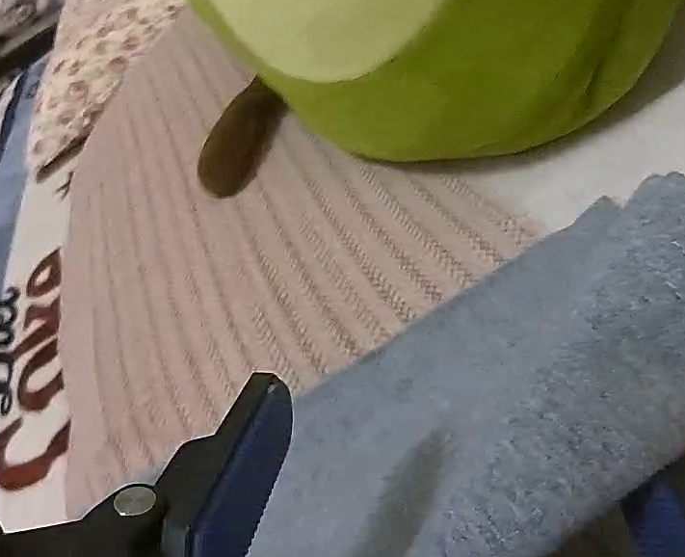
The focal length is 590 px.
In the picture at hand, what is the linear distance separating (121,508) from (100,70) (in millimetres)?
603

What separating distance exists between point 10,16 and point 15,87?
776mm

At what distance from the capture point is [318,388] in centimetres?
18.7

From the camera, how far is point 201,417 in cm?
21.8

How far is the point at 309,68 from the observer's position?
23.6cm

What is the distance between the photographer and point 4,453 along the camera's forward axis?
0.362 meters

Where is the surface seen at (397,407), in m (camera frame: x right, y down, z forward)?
(0.014, 0.035, 0.159)

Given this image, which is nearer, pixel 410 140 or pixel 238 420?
pixel 238 420

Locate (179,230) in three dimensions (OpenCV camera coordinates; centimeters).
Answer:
(-8.1, -2.2, 28.7)

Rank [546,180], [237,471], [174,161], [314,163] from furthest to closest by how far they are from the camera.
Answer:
[174,161] > [314,163] > [546,180] > [237,471]

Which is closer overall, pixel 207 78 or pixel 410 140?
pixel 410 140

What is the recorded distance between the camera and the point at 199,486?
0.278 ft

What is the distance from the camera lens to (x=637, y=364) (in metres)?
0.090

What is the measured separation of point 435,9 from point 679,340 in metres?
0.142

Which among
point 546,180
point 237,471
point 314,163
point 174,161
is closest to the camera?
point 237,471

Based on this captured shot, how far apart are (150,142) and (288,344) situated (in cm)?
19.1

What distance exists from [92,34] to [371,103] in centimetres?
52.9

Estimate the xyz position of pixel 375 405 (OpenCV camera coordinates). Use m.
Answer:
(0.009, 0.036, 0.165)

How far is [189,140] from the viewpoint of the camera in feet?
1.062

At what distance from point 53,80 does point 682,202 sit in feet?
2.216

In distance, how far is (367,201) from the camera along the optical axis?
0.805 feet

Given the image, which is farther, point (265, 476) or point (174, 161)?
point (174, 161)

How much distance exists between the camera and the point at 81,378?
270 mm
